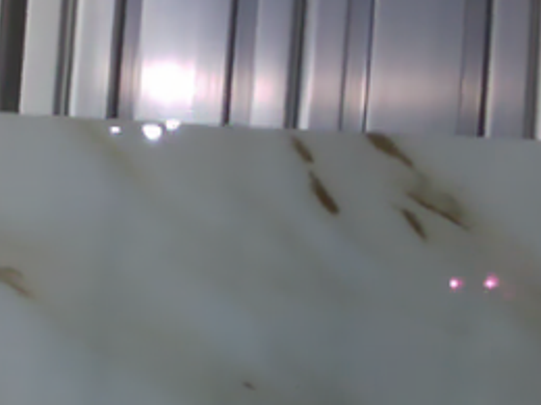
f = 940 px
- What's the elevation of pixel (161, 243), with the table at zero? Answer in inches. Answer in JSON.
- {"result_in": 0}
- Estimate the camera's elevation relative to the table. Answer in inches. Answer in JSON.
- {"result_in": 13}
